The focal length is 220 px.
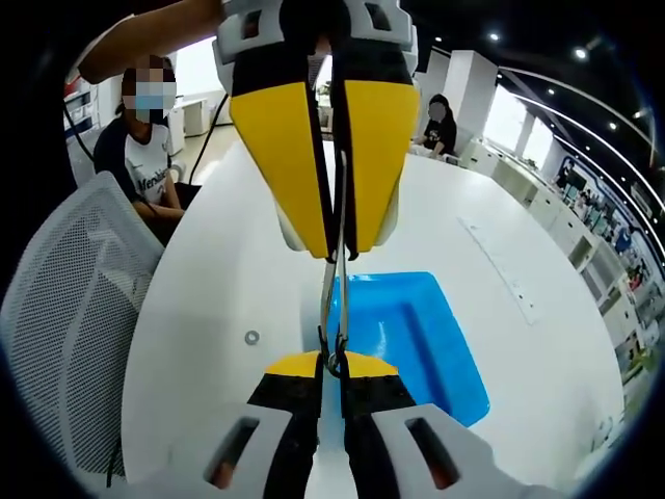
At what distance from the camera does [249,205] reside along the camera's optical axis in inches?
14.17

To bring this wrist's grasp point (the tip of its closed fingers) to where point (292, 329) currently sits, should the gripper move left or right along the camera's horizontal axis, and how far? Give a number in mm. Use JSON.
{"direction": "left", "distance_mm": 47}

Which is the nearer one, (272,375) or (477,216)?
(272,375)

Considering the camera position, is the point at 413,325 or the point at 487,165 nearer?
the point at 413,325

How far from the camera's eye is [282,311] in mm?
227

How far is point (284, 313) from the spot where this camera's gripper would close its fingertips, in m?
0.116

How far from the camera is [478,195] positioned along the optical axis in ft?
2.000

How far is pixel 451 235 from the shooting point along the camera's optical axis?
1.290ft

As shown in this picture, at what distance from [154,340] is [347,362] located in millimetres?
218

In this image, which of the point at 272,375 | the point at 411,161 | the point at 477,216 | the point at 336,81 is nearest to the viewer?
the point at 336,81

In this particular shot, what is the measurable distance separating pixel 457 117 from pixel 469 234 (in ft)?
12.888

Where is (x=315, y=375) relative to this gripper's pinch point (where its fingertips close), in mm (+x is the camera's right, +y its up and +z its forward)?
(-12, 12, -45)

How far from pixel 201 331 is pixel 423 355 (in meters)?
0.238

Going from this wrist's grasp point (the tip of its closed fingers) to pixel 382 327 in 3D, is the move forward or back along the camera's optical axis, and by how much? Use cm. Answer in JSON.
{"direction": "forward", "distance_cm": 10.2}

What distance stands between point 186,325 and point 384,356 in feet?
0.697

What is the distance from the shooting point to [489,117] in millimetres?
3003

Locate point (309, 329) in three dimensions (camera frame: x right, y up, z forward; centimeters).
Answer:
(-2.6, -7.7, 21.7)

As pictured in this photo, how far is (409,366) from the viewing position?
19.7 centimetres

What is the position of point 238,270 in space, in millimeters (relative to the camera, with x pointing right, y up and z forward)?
(-120, -21, 256)

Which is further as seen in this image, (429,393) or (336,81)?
(429,393)

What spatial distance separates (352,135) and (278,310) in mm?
211

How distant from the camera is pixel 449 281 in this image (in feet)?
0.981

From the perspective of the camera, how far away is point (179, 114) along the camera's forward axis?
2.160m

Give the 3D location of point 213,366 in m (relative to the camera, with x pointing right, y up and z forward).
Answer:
(-0.116, -0.107, 0.167)

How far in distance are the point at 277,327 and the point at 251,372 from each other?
0.055 meters

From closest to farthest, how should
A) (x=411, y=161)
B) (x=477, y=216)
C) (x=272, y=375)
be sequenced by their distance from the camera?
(x=272, y=375) < (x=477, y=216) < (x=411, y=161)

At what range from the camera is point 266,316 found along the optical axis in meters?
0.219
